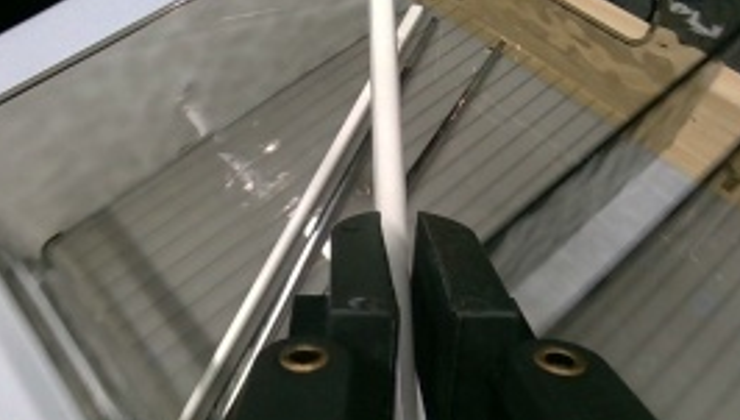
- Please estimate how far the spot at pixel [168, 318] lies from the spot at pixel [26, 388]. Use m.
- Around 0.060 meters.
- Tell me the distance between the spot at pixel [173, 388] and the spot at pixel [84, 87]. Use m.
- Around 0.120 meters.
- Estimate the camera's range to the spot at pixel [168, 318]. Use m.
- Around 0.240 meters.
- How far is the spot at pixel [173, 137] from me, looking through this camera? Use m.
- Around 0.273 meters.
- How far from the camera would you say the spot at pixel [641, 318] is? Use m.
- Around 0.237 meters.
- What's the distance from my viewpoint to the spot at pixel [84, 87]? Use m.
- Around 0.225 meters.
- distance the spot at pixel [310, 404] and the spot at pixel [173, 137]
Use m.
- Around 0.235 meters.
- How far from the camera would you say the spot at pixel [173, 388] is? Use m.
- Around 0.225 meters.
